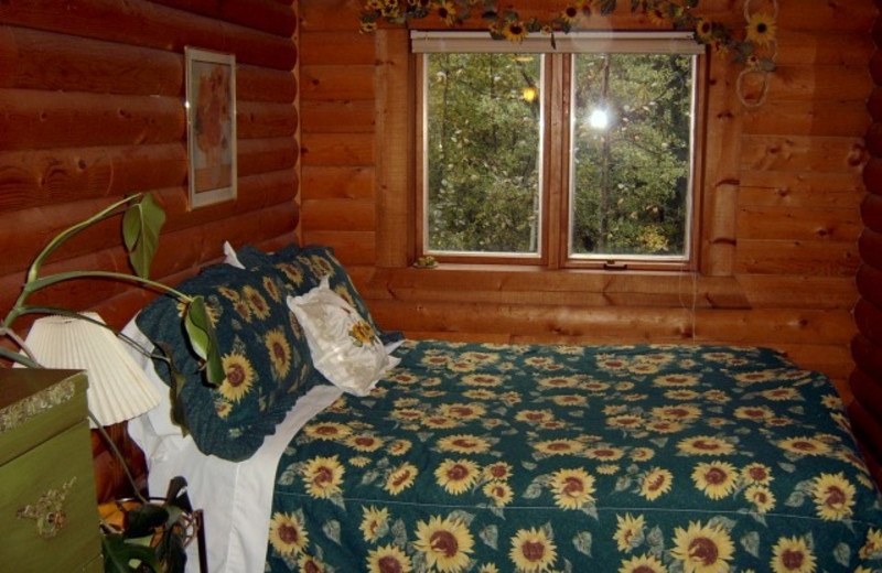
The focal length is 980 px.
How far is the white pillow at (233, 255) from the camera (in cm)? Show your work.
Edges: (226, 240), (242, 269)
Physical size ~ 11.7 cm
Size in pixels = sqrt((242 - 226)**2 + (269 - 240)**2) = 33 px
Depth = focal length * physical size / size in pixels = 980 * 11.7 / 33 = 347.5 cm
